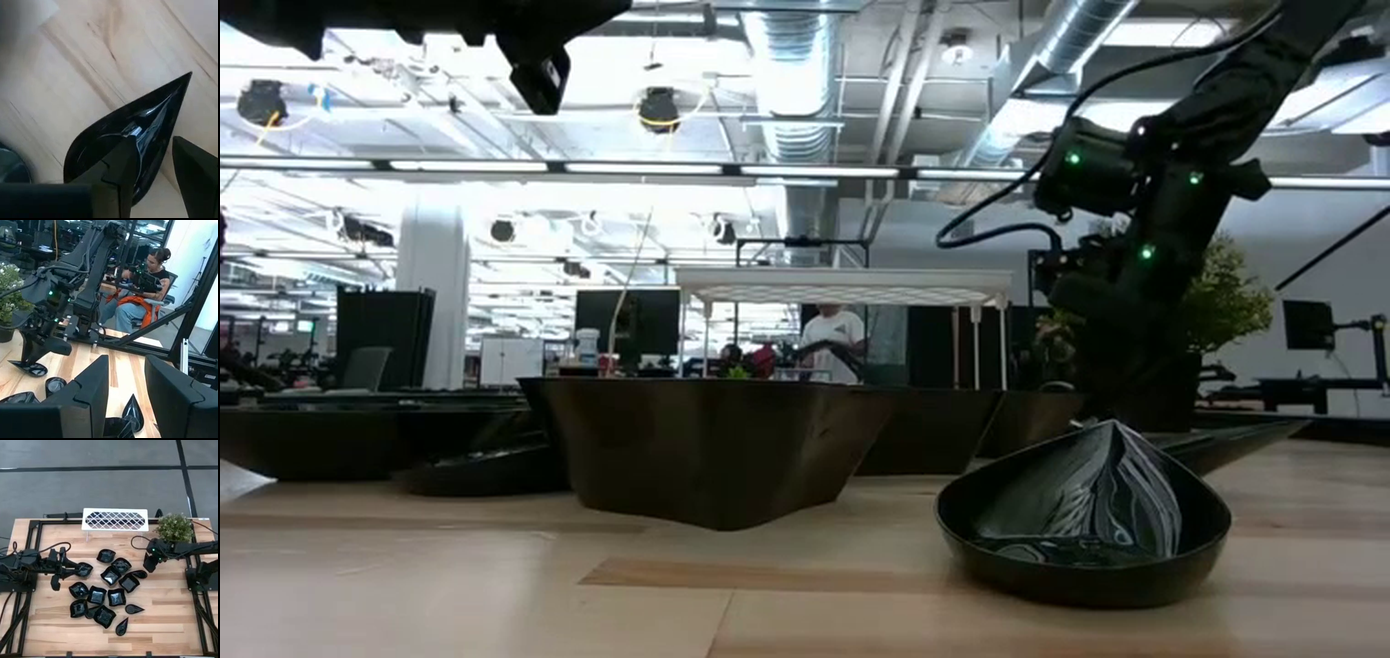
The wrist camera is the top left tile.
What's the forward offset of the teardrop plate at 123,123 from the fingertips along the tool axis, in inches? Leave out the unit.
0.4

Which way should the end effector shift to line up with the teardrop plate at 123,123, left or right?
left

